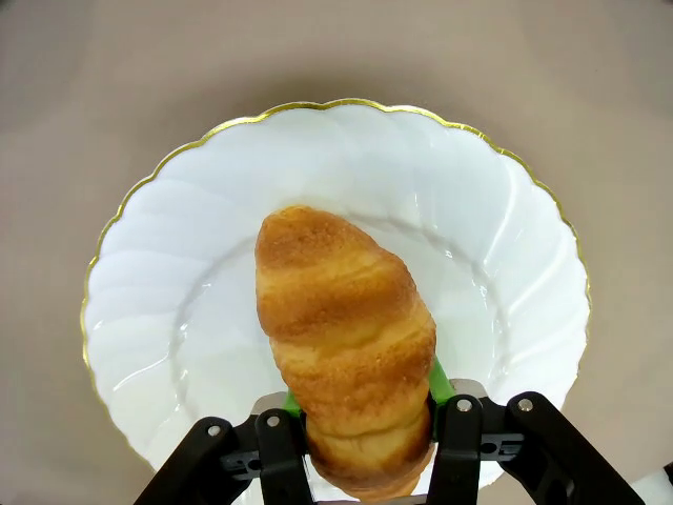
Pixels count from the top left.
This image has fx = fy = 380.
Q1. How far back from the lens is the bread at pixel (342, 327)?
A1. Approximately 10.4 cm

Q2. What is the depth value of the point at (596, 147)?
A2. Approximately 13.0 cm

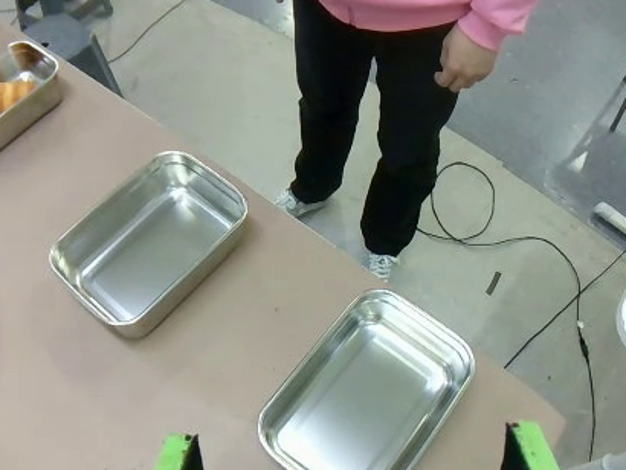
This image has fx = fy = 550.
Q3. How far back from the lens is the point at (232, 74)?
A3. Approximately 205.3 cm

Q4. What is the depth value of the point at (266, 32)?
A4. Approximately 218.5 cm

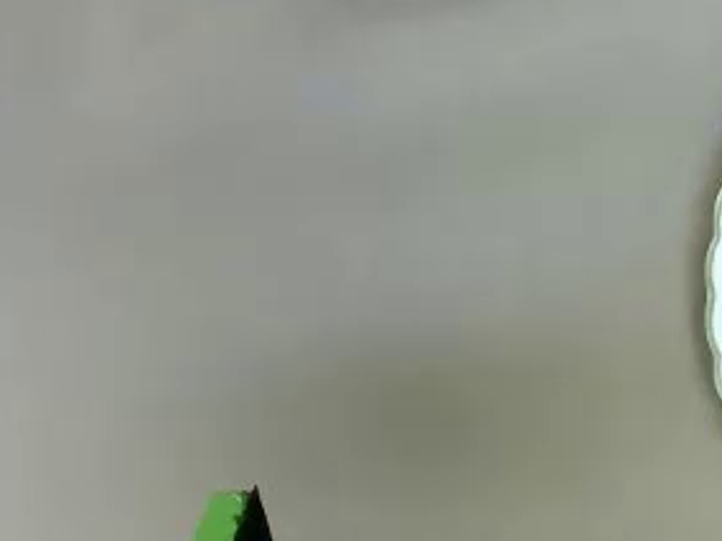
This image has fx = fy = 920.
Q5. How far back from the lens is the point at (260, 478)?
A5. Approximately 33.0 cm

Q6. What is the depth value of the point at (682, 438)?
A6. Approximately 30.0 cm

